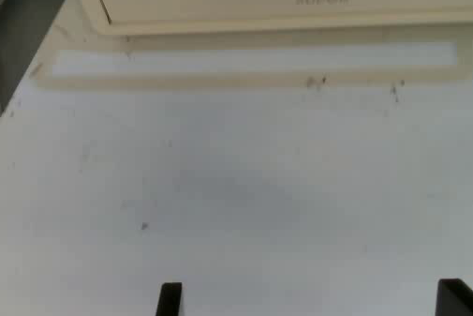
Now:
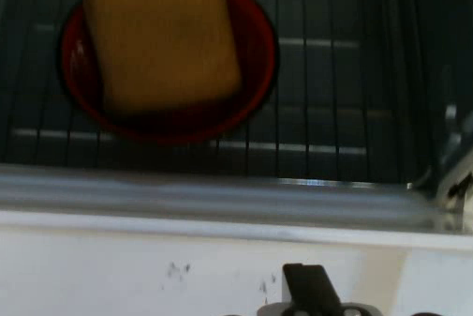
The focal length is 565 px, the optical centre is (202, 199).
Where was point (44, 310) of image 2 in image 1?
[208, 110]
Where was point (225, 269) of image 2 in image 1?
[358, 71]
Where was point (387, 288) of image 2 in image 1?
out of view
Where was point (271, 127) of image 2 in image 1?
out of view
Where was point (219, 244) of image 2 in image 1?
[351, 53]
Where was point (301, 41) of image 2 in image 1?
out of view
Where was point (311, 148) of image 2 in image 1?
out of view
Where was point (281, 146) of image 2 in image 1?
out of view
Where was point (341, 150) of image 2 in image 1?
out of view
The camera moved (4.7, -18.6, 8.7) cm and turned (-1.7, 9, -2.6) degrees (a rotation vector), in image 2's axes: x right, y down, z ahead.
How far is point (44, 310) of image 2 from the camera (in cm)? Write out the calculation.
In image 1: (208, 110)
Lens distortion: small
Without the rotation = (208, 110) rotated by (1.7, -9, 2.6) degrees = (123, 90)
Parallax in y = 90 - 310 = -220 px
Pixels from centre = 90 - 199 = -109 px
Depth = (focal length · move down - pixels from centre · move ahead) / parallax = (565 · (-18.6) - (-109) · 8.7) / (-220) = (-10509 - (-948.3)) / (-220) = -9560.7 / (-220) = 43.5 cm
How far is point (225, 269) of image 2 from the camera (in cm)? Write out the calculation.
In image 1: (358, 71)
Lens distortion: small
Without the rotation = (358, 71) rotated by (1.7, -9, 2.6) degrees = (272, 63)
Parallax in y = 63 - 269 = -206 px
Pixels from centre = 63 - 199 = -136 px
Depth = (focal length · move down - pixels from centre · move ahead) / parallax = (565 · (-18.6) - (-136) · 8.7) / (-206) = (-10509 - (-1183.2)) / (-206) = -9325.8 / (-206) = 45.3 cm
